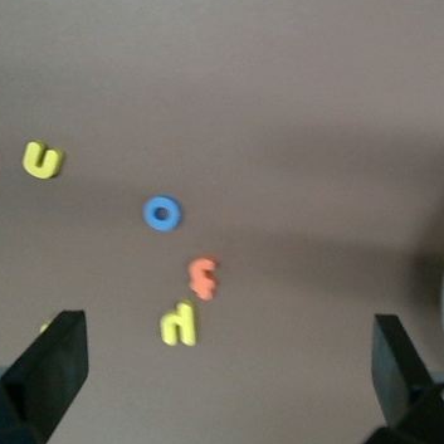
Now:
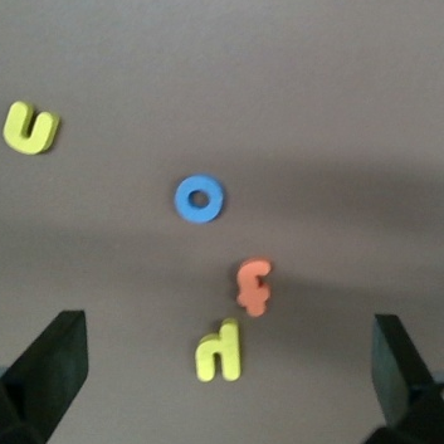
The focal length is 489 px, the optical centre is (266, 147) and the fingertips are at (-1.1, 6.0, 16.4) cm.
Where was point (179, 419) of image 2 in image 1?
[152, 372]
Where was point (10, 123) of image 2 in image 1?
[28, 156]
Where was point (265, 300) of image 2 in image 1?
[211, 288]
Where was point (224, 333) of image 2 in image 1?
[183, 311]
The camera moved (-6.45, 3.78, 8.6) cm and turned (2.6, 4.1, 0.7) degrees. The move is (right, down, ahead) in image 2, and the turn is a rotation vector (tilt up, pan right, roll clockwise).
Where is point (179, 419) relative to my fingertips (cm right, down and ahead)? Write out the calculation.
Match in image 1: (152, 372)
Lens distortion: small
With the camera's turn undone = (152, 372) rotated by (-2.6, -4.1, -0.7) degrees = (114, 406)
Disparity in x = 114 - 179 = -65 px
Pixels from centre = 114 - 266 = -152 px
Depth = (focal length × move right - pixels from centre × move ahead) / disparity = (489 × (-6.45) - (-152) × 8.6) / (-65) = (-3154.05 - (-1307.2)) / (-65) = -1846.85 / (-65) = 28.4 cm
Right of the camera ≈ -5.1 cm
Down from the camera ≈ 16.0 cm
From the fingertips = (right, down, depth) - fingertips = (-5.1, 16.0, 28.4) - (-1.1, 6.0, 16.4) = (-4.0, 10.0, 12.0) cm
Would closing now pinch that exact spot? no
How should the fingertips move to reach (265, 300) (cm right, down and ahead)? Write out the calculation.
Match in image 1: (211, 288)
Lens distortion: small
With the camera's turn undone = (211, 288) rotated by (-2.6, -4.1, -0.7) degrees = (176, 315)
Disparity in x = 176 - 265 = -89 px
Pixels from centre = 176 - 266 = -90 px
Depth = (focal length × move right - pixels from centre × move ahead) / disparity = (489 × (-6.45) - (-90) × 8.6) / (-89) = (-3154.05 - (-774)) / (-89) = -2380.05 / (-89) = 26.7 cm
Right of the camera = (x - centre x) × depth / focal length = (265 - 266) × 26.7 / 489 = -0.1 cm
Down from the camera = (y - centre y) × depth / focal length = (300 - 147) × 26.7 / 489 = 8.4 cm
From the fingertips = (right, down, depth) - fingertips = (-0.1, 8.4, 26.7) - (-1.1, 6.0, 16.4) = (1.0, 2.4, 10.3) cm
Would closing now pinch that exact spot? no
